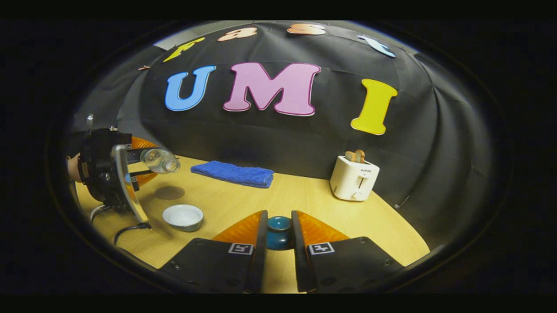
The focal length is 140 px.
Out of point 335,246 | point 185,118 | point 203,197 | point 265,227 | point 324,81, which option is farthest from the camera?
point 185,118

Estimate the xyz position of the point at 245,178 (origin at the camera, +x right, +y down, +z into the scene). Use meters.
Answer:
(-0.119, 0.090, 0.473)

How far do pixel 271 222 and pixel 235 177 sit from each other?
0.392m

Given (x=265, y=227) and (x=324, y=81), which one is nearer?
(x=265, y=227)

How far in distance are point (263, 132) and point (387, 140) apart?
59.5 centimetres

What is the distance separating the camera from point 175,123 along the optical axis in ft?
1.888

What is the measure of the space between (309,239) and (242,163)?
578 millimetres

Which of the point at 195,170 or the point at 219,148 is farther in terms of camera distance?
the point at 219,148

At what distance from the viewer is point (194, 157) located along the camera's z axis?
64.8cm

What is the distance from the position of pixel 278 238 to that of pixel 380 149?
654mm

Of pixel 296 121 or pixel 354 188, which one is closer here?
pixel 354 188

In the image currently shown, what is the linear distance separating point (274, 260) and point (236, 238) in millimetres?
144

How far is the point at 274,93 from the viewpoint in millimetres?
479

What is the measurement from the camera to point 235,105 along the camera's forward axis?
0.515 m

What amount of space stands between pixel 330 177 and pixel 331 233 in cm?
55.7

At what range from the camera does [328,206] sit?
363 mm

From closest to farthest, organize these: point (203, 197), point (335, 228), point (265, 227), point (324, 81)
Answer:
point (265, 227) < point (335, 228) < point (203, 197) < point (324, 81)

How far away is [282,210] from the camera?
32.6cm

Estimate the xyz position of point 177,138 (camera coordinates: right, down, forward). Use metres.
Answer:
(-0.590, -0.137, 0.611)

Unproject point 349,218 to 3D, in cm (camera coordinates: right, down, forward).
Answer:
(19.8, 18.9, 29.8)

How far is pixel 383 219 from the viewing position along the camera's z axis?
10.58 inches

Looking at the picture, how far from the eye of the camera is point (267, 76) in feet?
1.467

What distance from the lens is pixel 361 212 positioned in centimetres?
32.7
